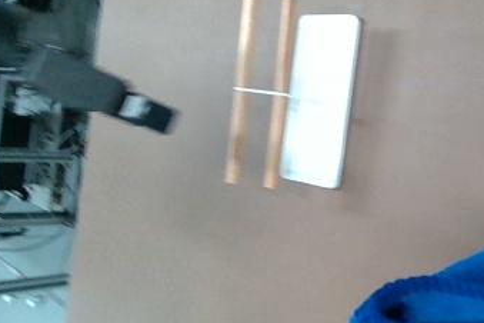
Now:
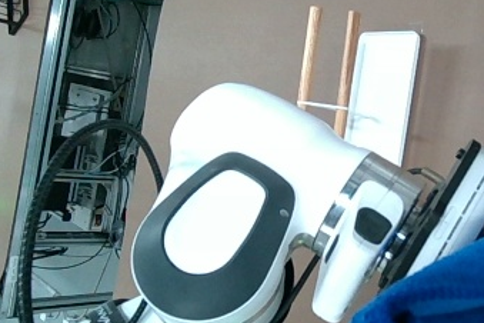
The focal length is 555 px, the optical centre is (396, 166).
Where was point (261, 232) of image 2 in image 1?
moved
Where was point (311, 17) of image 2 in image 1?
[246, 3]
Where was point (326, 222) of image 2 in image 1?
moved
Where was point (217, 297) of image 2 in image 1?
moved
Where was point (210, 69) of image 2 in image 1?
[156, 50]
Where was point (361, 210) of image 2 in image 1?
moved
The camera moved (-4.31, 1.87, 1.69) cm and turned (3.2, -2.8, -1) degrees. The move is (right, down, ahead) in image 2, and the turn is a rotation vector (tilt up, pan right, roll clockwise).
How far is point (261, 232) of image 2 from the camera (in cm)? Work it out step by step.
Match in image 1: it moved, so can't triangulate
Depth by eye ≈ 34.2 cm
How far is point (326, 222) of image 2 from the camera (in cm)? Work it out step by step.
Match in image 1: it moved, so can't triangulate
Depth by eye ≈ 35.4 cm
